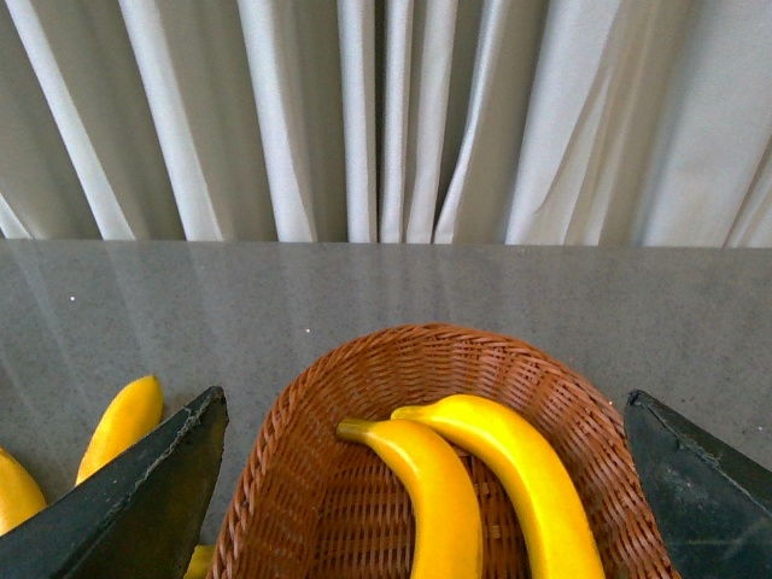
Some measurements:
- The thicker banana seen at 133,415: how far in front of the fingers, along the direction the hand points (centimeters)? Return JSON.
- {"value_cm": 19.2}
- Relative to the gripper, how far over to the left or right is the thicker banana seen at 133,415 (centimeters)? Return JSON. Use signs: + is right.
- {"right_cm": -20.1}
